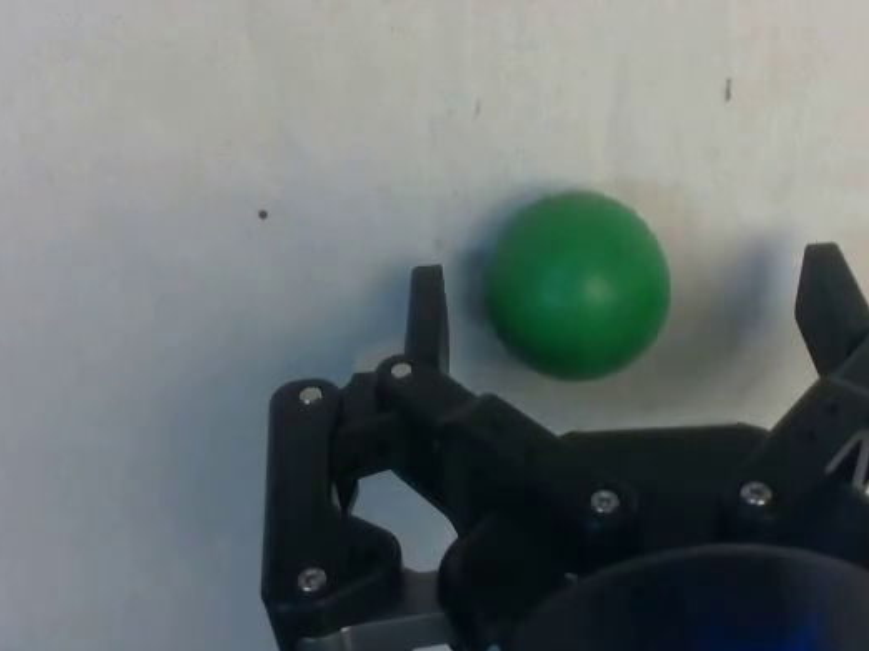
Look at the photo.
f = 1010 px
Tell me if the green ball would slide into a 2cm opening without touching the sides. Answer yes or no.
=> no
